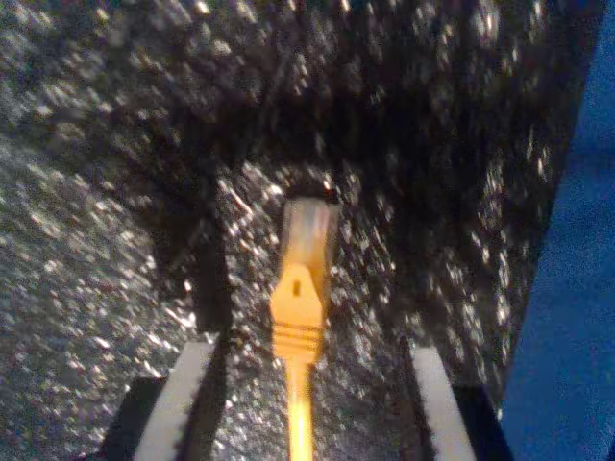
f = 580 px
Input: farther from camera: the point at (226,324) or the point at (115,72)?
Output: the point at (226,324)
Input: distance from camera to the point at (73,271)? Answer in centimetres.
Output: ~13.8cm
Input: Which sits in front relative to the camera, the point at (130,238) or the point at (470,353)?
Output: the point at (130,238)
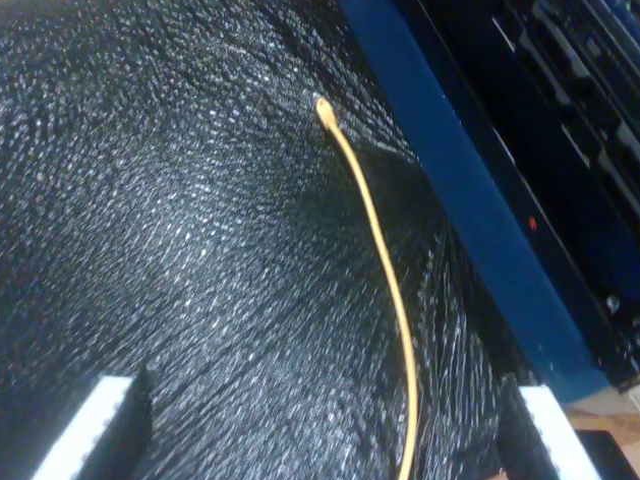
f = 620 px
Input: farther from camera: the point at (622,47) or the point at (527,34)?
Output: the point at (527,34)
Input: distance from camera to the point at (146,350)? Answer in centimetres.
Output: ~46.5cm
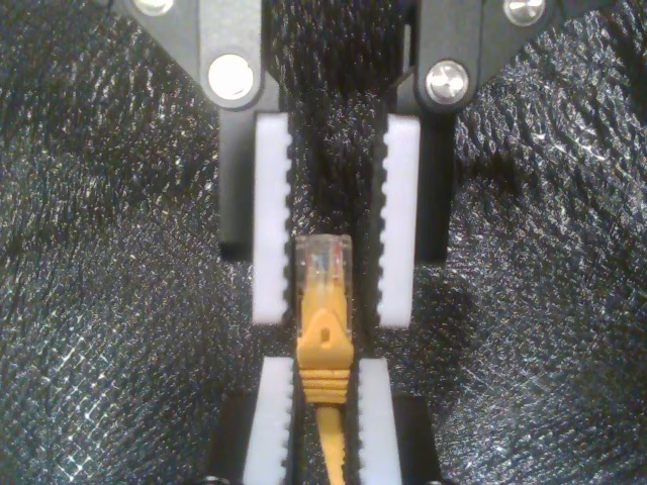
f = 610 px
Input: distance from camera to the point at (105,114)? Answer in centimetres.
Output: ~41.5cm
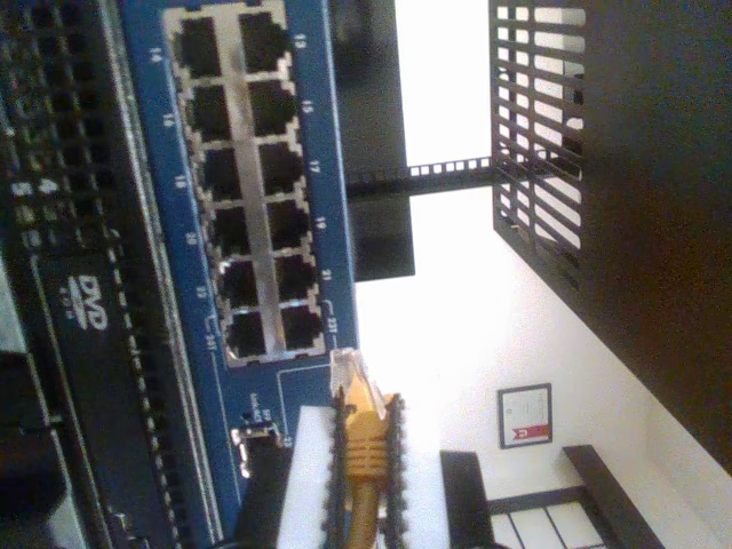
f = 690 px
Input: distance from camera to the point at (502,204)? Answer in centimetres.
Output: ~60.5cm
